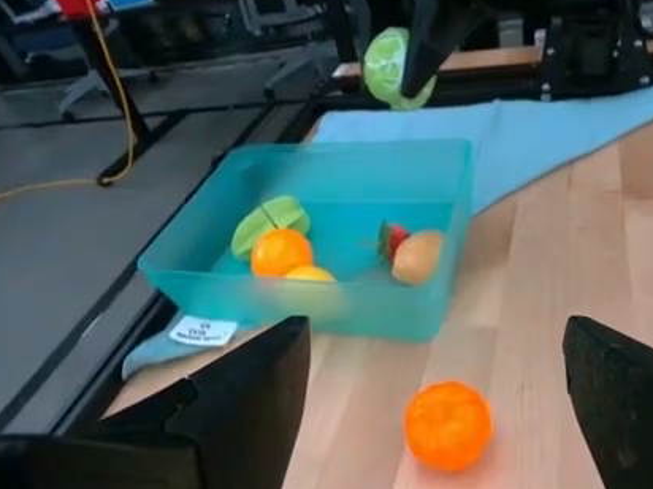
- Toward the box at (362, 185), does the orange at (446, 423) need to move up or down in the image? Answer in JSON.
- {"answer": "up"}
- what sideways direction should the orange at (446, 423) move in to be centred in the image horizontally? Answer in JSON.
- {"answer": "left"}
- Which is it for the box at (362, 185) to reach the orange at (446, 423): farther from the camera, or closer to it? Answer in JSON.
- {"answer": "closer"}
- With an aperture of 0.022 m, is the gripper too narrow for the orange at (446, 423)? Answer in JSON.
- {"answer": true}
